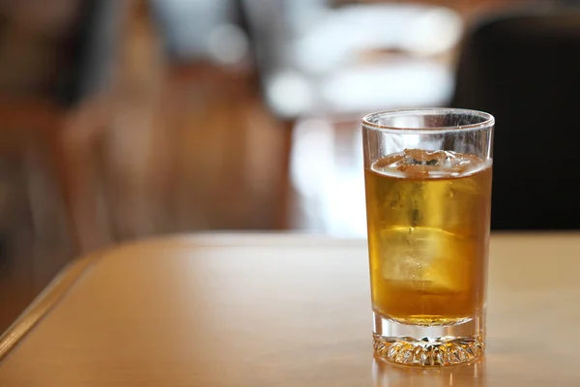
- The clear glass tumbler at <428, 232>: how wide? Report lengths in cm.
= 5.7
- What does the glass rim at <426, 111> measure lengthwise? Report lengths in cm.
= 6.4
- From end to end, how long is the glass base at <428, 342>? Report lengths in cm.
= 5.4
- How long is the clear glass tumbler at <428, 232> in actual size? Report lengths in cm.
= 12.3
